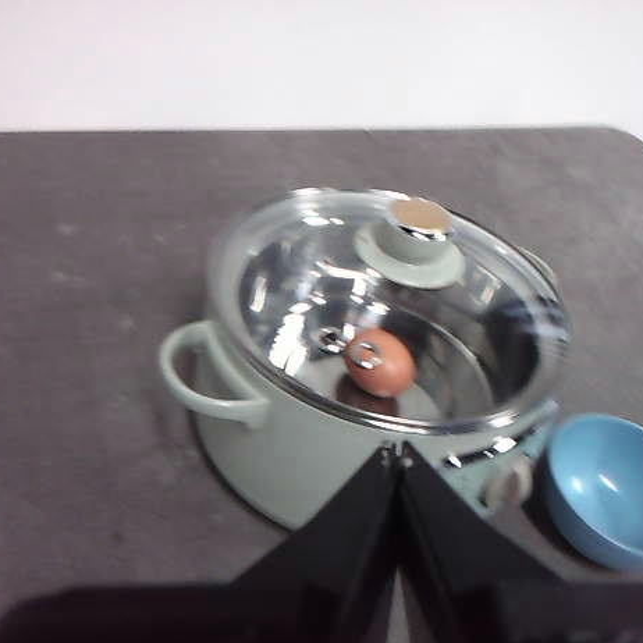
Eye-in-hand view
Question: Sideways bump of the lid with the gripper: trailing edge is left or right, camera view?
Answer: right

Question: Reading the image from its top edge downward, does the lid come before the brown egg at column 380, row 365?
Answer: yes

